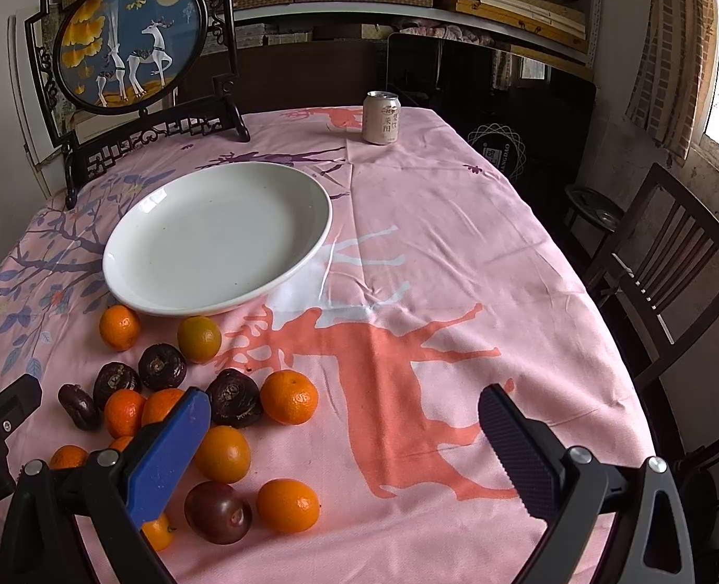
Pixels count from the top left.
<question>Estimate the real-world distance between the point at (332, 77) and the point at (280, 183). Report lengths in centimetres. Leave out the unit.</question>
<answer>94.6</answer>
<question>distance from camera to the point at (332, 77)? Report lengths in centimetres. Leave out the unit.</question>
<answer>103.0</answer>
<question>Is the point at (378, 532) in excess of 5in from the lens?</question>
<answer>yes</answer>
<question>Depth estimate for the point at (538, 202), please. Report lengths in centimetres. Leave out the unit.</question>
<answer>133.3</answer>
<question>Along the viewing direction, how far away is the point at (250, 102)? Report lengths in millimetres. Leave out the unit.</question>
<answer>1060</answer>
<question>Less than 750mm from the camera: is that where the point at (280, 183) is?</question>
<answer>yes</answer>
